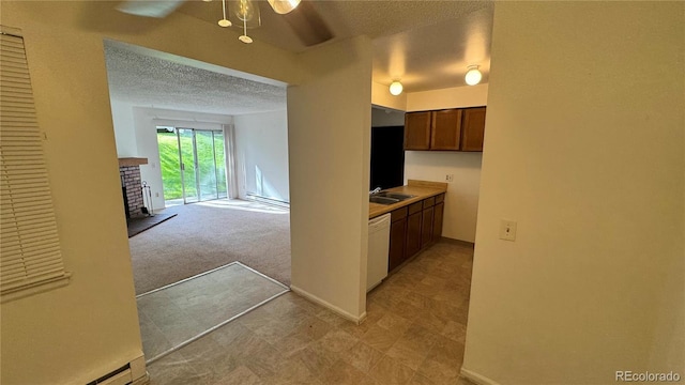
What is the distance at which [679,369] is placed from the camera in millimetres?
1120

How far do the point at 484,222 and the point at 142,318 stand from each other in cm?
291

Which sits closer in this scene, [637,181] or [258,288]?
[637,181]

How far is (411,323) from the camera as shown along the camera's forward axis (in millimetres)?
2379

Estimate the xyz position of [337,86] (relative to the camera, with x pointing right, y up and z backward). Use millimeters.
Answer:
(-39, 873, -2195)

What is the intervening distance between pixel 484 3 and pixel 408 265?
286 centimetres

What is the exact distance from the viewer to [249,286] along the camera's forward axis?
3.00m

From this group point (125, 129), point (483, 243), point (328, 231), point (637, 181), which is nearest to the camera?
point (637, 181)

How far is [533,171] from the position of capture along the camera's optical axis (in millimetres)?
1441

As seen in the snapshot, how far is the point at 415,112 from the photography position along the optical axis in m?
4.14

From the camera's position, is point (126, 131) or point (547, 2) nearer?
point (547, 2)

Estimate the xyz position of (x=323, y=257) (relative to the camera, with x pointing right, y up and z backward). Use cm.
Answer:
(-18, -62, -255)

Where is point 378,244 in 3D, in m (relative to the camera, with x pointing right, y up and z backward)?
(0.37, -0.54, -2.78)

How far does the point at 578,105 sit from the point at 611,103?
4.6 inches

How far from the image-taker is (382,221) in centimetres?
279

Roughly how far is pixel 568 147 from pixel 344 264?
5.82 ft

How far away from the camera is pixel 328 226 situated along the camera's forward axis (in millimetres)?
2465

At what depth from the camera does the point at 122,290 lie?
165 cm

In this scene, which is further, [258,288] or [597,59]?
[258,288]

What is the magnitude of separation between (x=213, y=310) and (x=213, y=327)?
27 cm

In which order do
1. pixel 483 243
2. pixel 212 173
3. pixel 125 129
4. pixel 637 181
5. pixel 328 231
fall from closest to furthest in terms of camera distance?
pixel 637 181
pixel 483 243
pixel 328 231
pixel 125 129
pixel 212 173

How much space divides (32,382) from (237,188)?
6.98 meters

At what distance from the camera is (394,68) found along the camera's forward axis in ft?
9.91
